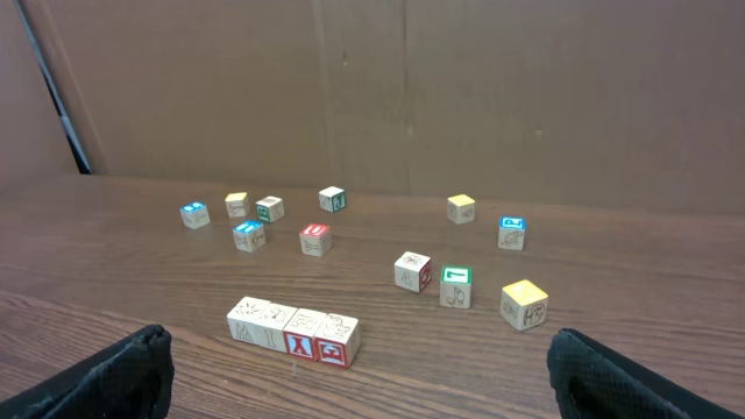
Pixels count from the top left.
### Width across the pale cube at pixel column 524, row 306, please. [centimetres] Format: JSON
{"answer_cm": 4.5}

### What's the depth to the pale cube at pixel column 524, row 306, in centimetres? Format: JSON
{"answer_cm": 33.3}

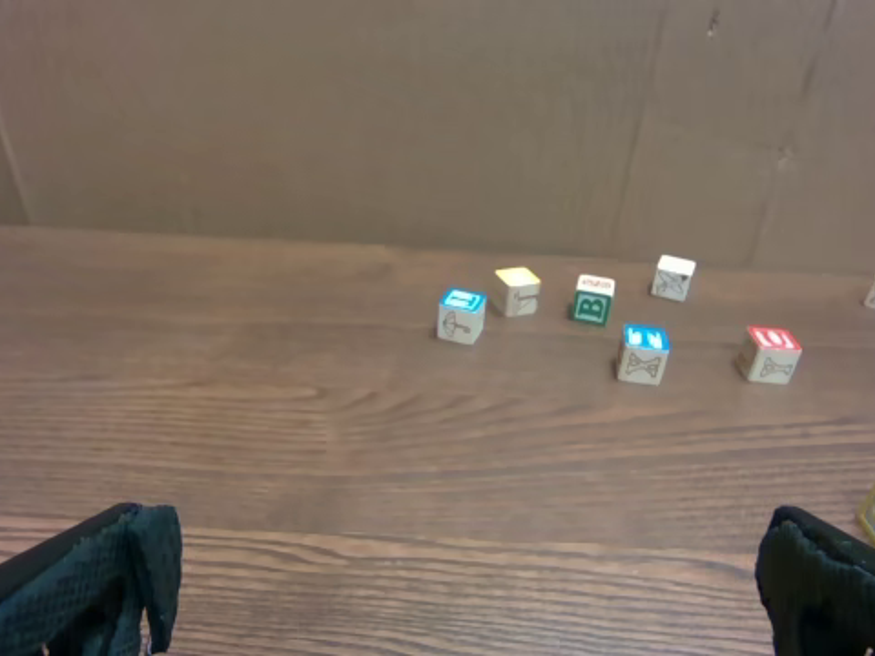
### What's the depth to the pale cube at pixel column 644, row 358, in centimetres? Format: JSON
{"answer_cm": 41.2}

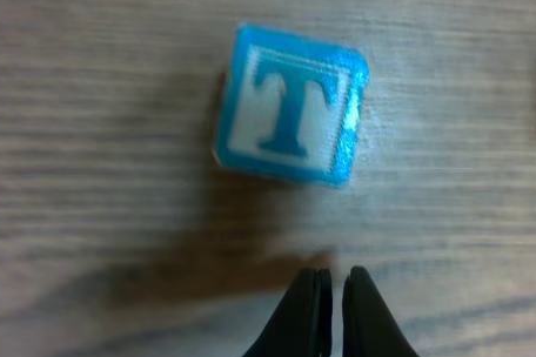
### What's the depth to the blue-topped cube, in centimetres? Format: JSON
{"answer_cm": 8.2}

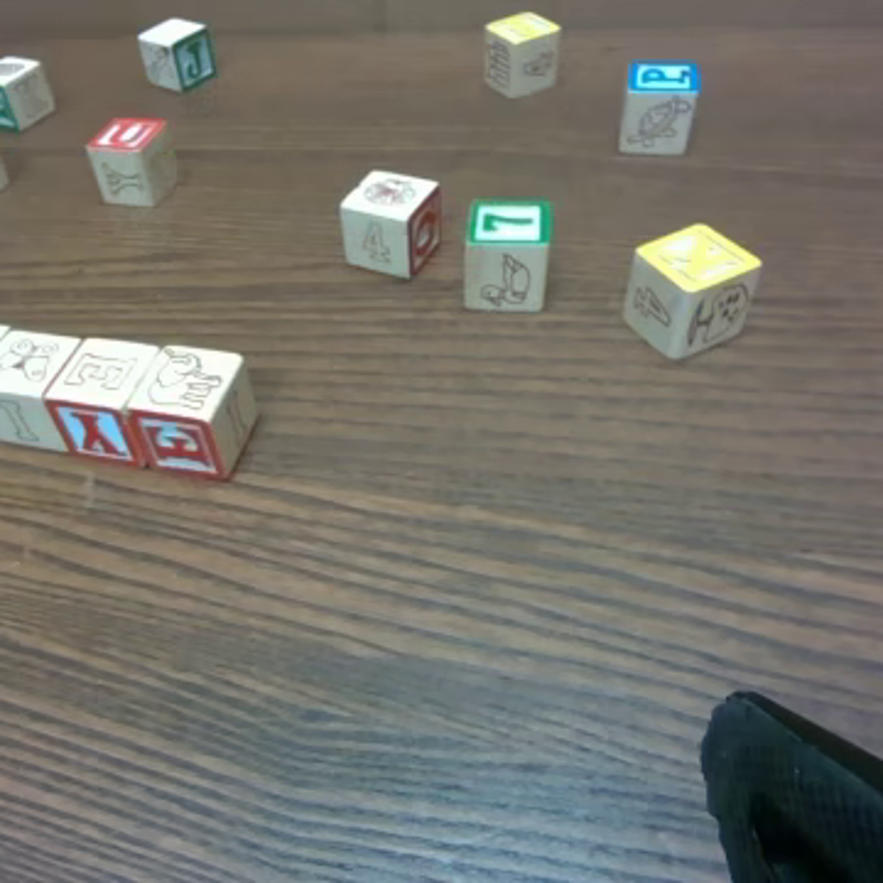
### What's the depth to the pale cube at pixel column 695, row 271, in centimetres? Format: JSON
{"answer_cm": 26.0}

